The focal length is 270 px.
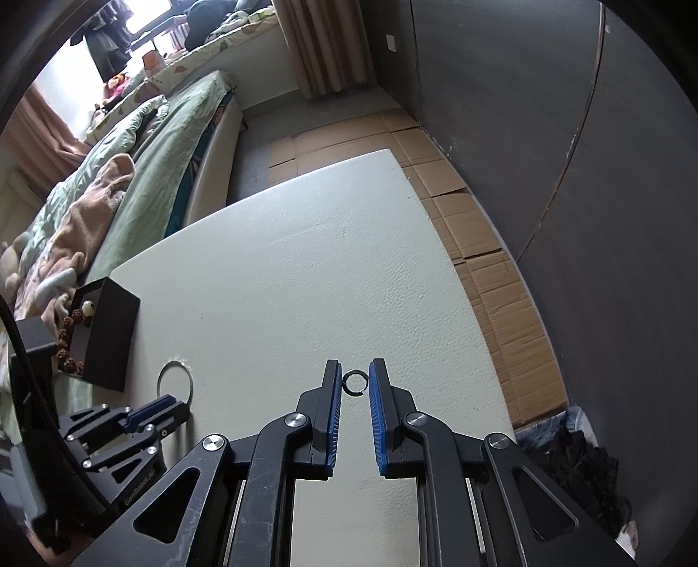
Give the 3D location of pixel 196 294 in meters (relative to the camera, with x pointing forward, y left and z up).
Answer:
(0.230, 0.152, 0.006)

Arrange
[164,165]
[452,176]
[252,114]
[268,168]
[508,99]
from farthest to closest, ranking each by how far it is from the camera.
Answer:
[252,114], [268,168], [452,176], [164,165], [508,99]

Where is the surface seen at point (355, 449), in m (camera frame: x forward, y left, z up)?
(0.149, -0.002, -0.093)

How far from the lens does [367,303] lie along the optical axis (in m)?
0.188

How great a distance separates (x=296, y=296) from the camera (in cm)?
20.5

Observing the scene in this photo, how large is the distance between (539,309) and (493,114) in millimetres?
500

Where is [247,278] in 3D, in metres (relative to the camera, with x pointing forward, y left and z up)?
(0.223, 0.093, 0.020)

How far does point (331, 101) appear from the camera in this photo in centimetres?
121.9

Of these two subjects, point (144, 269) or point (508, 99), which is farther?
point (508, 99)

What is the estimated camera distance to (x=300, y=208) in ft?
0.800

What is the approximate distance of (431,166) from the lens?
0.842 meters

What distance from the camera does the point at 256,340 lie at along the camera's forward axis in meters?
0.197

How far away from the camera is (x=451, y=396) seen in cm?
14.9

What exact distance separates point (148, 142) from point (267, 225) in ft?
2.500

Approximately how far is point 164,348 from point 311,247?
175 mm

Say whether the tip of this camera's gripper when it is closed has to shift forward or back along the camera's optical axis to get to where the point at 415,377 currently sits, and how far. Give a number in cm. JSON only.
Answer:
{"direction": "forward", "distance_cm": 3.0}

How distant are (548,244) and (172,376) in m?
0.677

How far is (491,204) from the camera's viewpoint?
26.18 inches

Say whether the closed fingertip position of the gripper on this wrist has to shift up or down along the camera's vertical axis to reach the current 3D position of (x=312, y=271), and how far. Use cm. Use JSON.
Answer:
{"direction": "up", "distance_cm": 5.9}

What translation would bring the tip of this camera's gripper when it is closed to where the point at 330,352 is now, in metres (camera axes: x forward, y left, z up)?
(0.051, 0.017, 0.001)

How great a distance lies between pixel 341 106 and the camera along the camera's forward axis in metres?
1.167

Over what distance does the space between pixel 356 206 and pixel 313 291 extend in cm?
8.7

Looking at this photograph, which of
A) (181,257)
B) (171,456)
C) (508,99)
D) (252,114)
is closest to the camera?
(171,456)

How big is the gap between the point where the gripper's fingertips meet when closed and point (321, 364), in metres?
0.054

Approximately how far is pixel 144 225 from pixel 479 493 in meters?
0.598

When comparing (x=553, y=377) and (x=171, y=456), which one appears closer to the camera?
(x=171, y=456)

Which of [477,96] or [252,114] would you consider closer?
[477,96]
